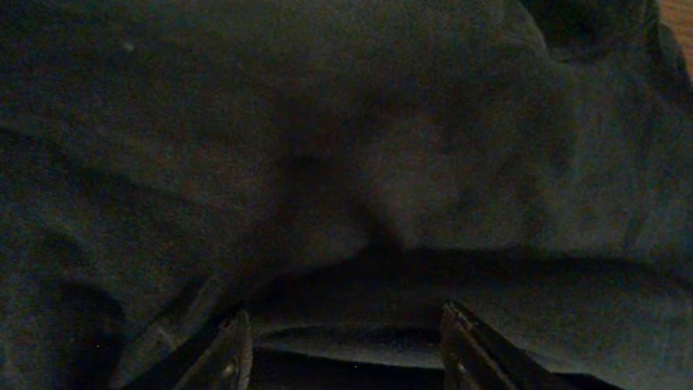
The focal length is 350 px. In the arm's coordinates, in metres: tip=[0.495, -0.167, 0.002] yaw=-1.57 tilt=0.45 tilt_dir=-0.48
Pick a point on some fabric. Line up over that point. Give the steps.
Fabric: at (246, 139)
Going straight down, the gripper lands at: (339, 313)
Error right in the image ≈ -0.026 m
Error up in the image ≈ 0.048 m
Image right, in the arm's axes = (cos(yaw), sin(yaw)) = (cos(-1.57), sin(-1.57)) = (0.001, -1.000)
Image up, in the arm's axes = (-sin(yaw), cos(yaw)) = (1.000, 0.001)
Move = error right × image right + error up × image up = -0.026 × (0.001, -1.000) + 0.048 × (1.000, 0.001) = (0.048, 0.026) m
Goal = tip + move = (0.495, -0.167) + (0.048, 0.026) = (0.543, -0.141) m
Length of the move = √(0.048² + 0.026²) = 0.055 m
Lined up before the move (within 0.02 m)? 0.055 ≥ 0.02, so no
